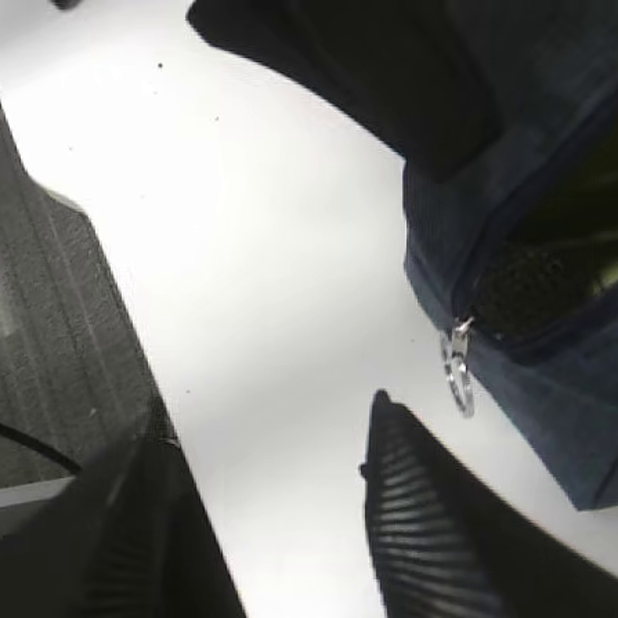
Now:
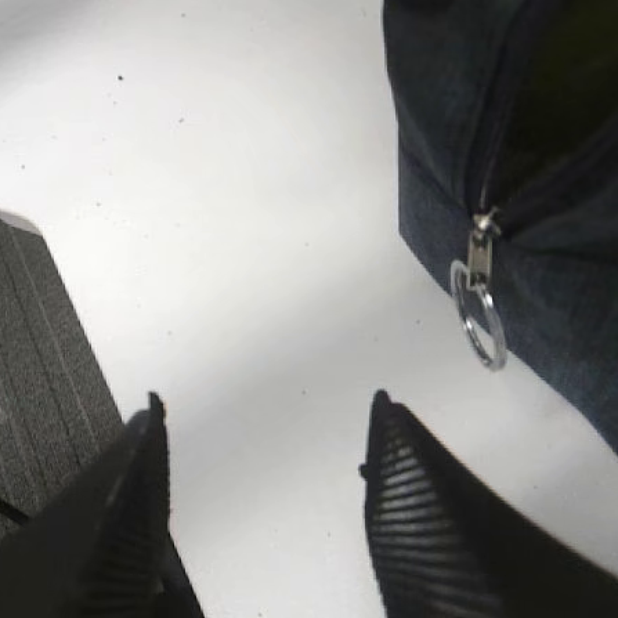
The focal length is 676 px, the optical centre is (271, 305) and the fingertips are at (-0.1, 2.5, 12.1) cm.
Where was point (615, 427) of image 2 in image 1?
[552, 460]
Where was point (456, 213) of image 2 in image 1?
[444, 309]
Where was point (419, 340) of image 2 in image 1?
[411, 359]
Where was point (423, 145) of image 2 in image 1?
[424, 260]
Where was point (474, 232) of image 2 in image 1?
[456, 329]
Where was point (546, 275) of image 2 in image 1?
[505, 363]
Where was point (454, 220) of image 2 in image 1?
[443, 311]
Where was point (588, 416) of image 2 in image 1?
[533, 449]
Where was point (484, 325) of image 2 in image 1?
[460, 381]
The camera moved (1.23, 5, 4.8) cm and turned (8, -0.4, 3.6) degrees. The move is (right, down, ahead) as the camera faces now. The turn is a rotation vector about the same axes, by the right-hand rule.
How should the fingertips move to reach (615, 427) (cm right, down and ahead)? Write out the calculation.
Same point in image 1: (552, 460)
Lens distortion: small
Without the rotation = (552, 460) rotated by (-8, 0.4, -3.6) degrees = (582, 545)
Shift in y = 545 - 427 = 118 px
Pixels from centre = 545 - 305 = 240 px
Depth = (focal length * move down - pixels from centre * move ahead) / shift = (676 * 5 - 240 * 4.8) / 118 = (3380 - 1152) / 118 = 2228 / 118 = 18.9 cm
Right of the camera = (x - centre x) * depth / focal length = (615 - 271) * 18.9 / 676 = 9.6 cm
Down from the camera = (y - centre y) * depth / focal length = (427 - 305) * 18.9 / 676 = 3.4 cm
From the fingertips = (right, down, depth) - fingertips = (9.6, 3.4, 18.9) - (-0.1, 2.5, 12.1) = (9.7, 0.9, 6.8) cm
Would closing now pinch that exact spot? no
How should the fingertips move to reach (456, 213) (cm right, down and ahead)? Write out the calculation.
Same point in image 1: (444, 309)
Lens distortion: small
Without the rotation = (444, 309) rotated by (-8, 0.4, -3.6) degrees = (454, 393)
Shift in y = 393 - 213 = 180 px
Pixels from centre = 393 - 305 = 88 px
Depth = (focal length * move down - pixels from centre * move ahead) / shift = (676 * 5 - 88 * 4.8) / 180 = (3380 - 422.4) / 180 = 2957.6 / 180 = 16.4 cm
Right of the camera = (x - centre x) * depth / focal length = (456 - 271) * 16.4 / 676 = 4.5 cm
Down from the camera = (y - centre y) * depth / focal length = (213 - 305) * 16.4 / 676 = -2.2 cm
From the fingertips = (right, down, depth) - fingertips = (4.5, -2.2, 16.4) - (-0.1, 2.5, 12.1) = (4.6, -4.7, 4.3) cm
Would closing now pinch that exact spot? no
